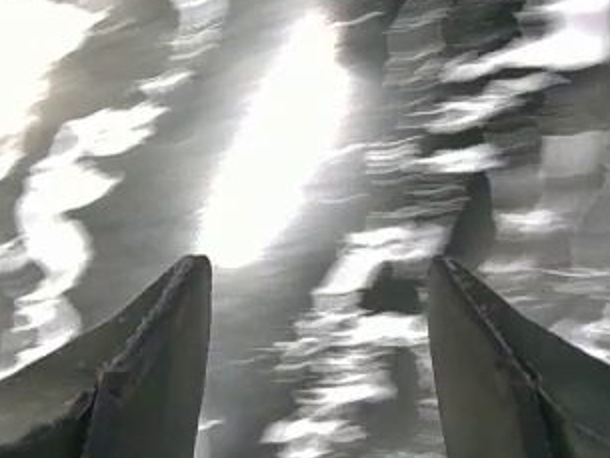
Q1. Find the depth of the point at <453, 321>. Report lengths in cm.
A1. 12.4

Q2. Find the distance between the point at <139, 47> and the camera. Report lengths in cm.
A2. 28.7

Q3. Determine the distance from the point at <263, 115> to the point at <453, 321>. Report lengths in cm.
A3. 18.0

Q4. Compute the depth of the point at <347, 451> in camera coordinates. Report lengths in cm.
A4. 35.1

